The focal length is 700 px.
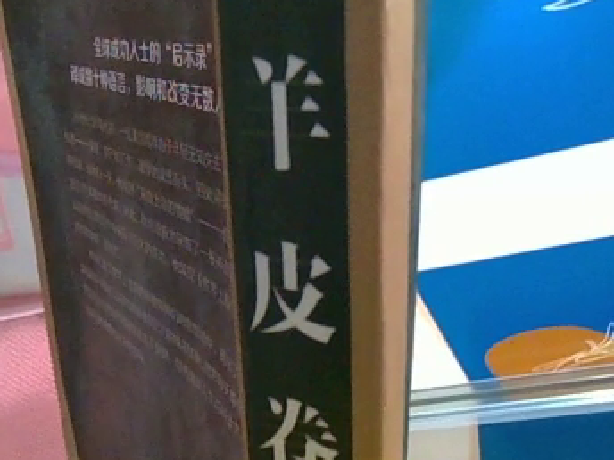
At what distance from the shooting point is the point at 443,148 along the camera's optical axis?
1.825 feet

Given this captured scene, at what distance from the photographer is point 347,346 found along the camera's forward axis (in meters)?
0.059

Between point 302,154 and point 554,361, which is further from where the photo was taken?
point 554,361

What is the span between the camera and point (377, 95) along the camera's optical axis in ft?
0.173

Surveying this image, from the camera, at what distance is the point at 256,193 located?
59mm

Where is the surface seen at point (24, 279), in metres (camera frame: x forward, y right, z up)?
(0.318, -0.128, -0.022)

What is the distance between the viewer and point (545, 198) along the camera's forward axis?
1.948 ft

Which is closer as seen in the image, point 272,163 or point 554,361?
point 272,163

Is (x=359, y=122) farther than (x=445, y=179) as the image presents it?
No

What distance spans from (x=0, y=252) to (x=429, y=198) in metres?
0.383

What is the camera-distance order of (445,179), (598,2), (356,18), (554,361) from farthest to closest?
(554,361)
(445,179)
(598,2)
(356,18)

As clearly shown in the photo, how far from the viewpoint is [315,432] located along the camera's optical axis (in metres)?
0.062

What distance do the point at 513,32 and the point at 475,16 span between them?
0.096 ft

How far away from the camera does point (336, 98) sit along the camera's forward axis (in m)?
0.054

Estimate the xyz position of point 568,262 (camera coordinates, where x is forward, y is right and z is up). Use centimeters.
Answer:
(66.3, 25.0, -3.2)

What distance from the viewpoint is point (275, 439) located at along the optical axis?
0.064 metres

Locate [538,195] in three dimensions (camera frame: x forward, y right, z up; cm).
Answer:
(59.0, 19.6, 2.9)

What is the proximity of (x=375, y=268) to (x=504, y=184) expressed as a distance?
0.552 m

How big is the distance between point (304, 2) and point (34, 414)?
0.287 meters

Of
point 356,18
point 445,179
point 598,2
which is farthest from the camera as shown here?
point 445,179

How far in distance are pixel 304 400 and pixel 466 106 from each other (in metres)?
0.484

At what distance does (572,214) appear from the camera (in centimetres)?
60.8
